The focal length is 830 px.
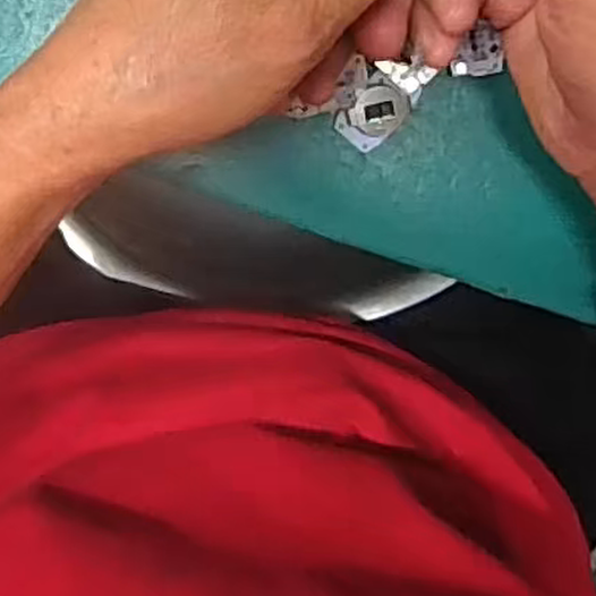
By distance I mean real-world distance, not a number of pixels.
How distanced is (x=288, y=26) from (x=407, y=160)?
0.367 feet

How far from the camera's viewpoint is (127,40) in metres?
0.183

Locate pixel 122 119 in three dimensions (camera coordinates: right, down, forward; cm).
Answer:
(-4.1, -4.2, 18.9)

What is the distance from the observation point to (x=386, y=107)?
280 millimetres

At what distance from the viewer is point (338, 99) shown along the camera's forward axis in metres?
0.278

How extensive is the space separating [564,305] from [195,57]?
0.574 ft

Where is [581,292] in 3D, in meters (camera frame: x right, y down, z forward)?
(0.096, -0.004, 0.303)

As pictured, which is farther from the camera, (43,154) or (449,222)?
(449,222)

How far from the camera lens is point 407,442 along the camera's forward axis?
38.1cm

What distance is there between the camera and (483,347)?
52.0cm

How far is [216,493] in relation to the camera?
0.314 m

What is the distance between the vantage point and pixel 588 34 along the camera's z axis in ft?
0.658

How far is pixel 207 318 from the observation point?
427 millimetres

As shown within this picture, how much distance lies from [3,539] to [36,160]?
135 millimetres

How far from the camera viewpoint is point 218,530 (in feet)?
0.983

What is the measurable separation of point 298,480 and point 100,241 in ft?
0.798

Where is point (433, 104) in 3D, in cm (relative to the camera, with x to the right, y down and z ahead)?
(4.6, -6.6, 28.3)

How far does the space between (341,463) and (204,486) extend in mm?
57

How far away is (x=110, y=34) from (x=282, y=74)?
1.63 inches
